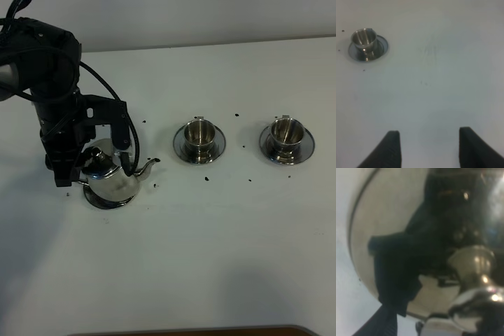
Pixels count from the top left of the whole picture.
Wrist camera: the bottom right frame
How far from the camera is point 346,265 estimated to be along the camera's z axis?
0.19 metres

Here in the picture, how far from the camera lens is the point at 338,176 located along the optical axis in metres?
0.15

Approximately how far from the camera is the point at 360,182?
153 millimetres

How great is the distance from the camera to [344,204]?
0.16 metres

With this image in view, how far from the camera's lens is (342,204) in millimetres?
163

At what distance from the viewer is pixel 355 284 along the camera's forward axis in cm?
19.5

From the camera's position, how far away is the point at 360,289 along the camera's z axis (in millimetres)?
198

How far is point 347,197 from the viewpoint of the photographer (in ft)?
0.53
